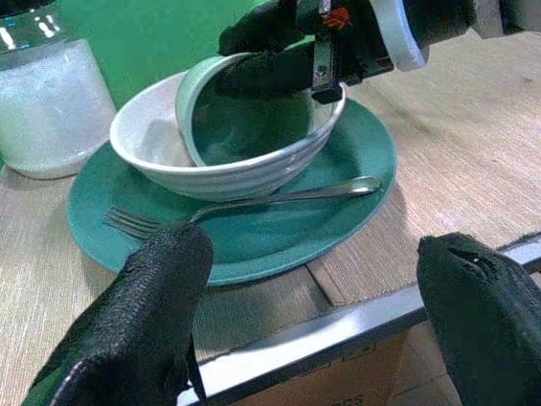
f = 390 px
What's the distance to point (129,278) from the camera position? -> 2.8 inches, roughly.
Checking: how far is point (69,62) from my camera right now? -> I'd say 12.8 inches.
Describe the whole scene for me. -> A green plate sits on a wooden-looking table, holding a fork and a white bowl with a green cup tipped inside it. A black robotic gripper reaches in from the top, and two dark fingers show at the bottom of the view. A glass jar with something white in it stands at the left in front of a green background.
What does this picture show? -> It shows a robot gripper at a green cup inside a white bowl, which rests on a green plate with a fork.
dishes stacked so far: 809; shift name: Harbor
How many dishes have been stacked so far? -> 809 dishes
From the camera's viewpoint, is point (537,252) closer in than point (342,28)? -> no
Depth estimate for point (203,99), please. -> About 10.5 inches.
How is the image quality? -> The image is fairly bright but looks grainy.
